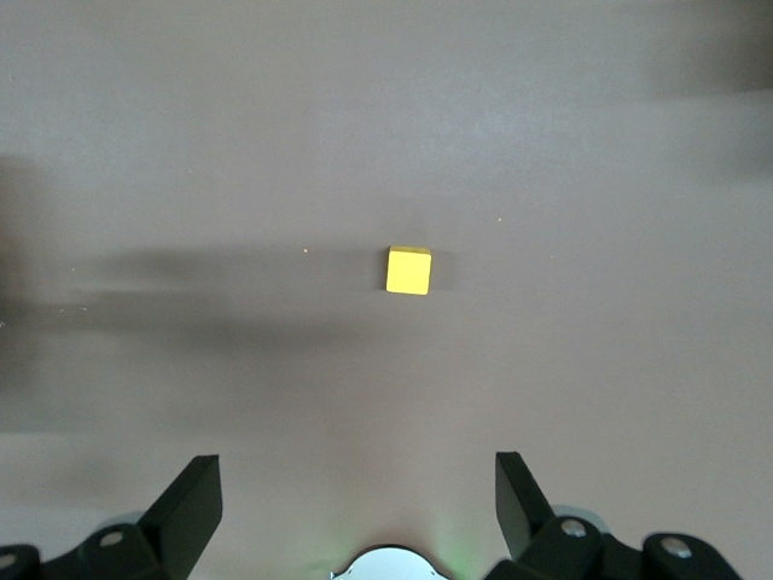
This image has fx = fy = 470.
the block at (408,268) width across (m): 0.050
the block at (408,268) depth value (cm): 55.2
